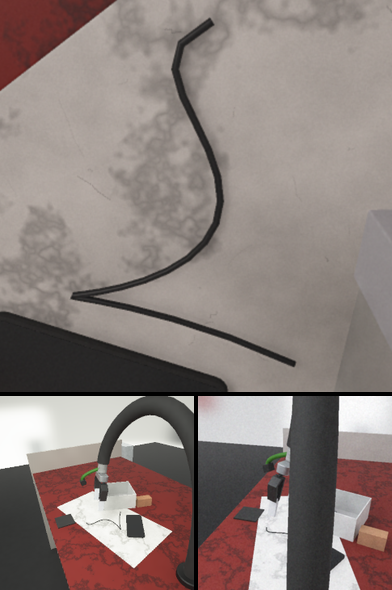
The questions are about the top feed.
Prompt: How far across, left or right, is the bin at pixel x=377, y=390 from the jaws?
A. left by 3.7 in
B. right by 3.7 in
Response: B

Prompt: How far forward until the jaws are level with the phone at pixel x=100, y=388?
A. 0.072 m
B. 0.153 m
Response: A

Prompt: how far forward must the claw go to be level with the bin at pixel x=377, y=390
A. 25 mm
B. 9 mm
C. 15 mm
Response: A

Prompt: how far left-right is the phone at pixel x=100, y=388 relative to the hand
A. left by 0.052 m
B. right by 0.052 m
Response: A

